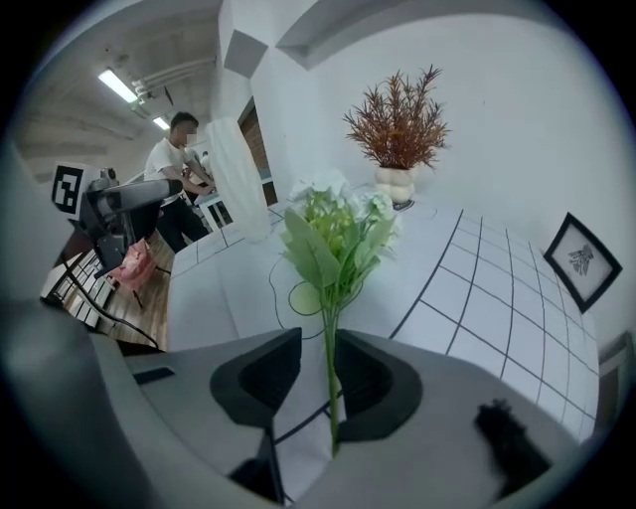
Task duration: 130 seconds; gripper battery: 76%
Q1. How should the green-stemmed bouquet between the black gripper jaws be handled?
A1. It should be held gently by the stem so that the leaves and petals are not crushed.

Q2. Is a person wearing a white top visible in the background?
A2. Yes, a person wearing a white top is visible in the background.

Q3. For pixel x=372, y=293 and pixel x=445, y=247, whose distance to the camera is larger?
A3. Pixel x=445, y=247

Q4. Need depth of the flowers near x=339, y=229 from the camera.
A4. 14.9 cm

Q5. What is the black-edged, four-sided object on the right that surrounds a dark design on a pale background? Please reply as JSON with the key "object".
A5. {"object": "picture frame"}

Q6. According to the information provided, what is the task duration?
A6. The task duration is 130 seconds.

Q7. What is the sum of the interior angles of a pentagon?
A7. 540 degrees

